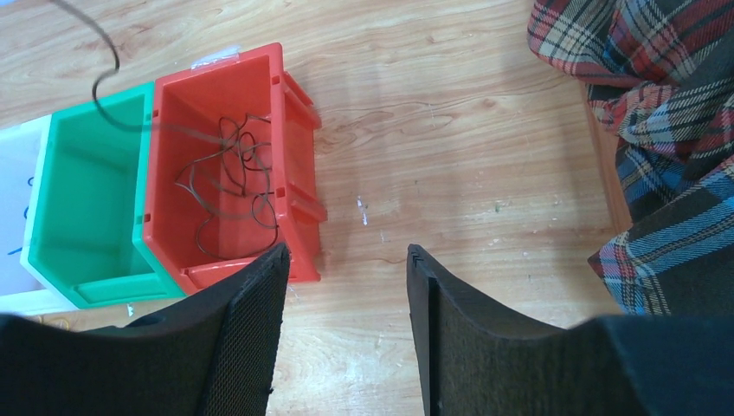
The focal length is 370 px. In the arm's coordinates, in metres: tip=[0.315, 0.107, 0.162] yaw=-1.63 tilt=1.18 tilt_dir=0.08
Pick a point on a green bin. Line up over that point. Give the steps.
Green bin: at (86, 182)
Going straight down, the gripper lands at: (416, 285)
Offset right in the image ~ -0.307 m
Offset up in the image ~ 0.099 m
Image right, in the arm's axes = (cos(yaw), sin(yaw)) = (cos(-1.63), sin(-1.63)) = (-0.059, -0.998)
Image up, in the arm's axes = (-sin(yaw), cos(yaw)) = (0.998, -0.059)
Move = offset right * image right + offset up * image up = -0.307 * (-0.059, -0.998) + 0.099 * (0.998, -0.059) = (0.117, 0.301) m
New position = tip + move = (0.315, 0.107) + (0.117, 0.301) = (0.432, 0.408) m
Distance to move = sqrt(0.117**2 + 0.301**2) = 0.323 m
Lined up to begin with (within 0.02 m)? 0.323 >= 0.02, so no
